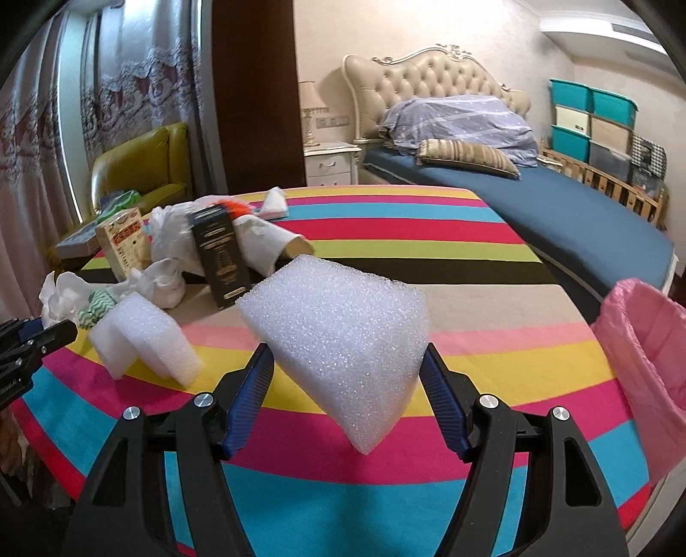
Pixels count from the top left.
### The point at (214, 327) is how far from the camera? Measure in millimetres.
206 millimetres

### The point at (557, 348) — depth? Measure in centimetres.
16.2 centimetres

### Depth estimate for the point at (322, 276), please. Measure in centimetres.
12.8 centimetres

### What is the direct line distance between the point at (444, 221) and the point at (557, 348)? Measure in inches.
9.5 inches

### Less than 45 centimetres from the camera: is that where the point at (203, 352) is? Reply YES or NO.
YES

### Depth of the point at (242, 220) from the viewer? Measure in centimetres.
27.1 centimetres

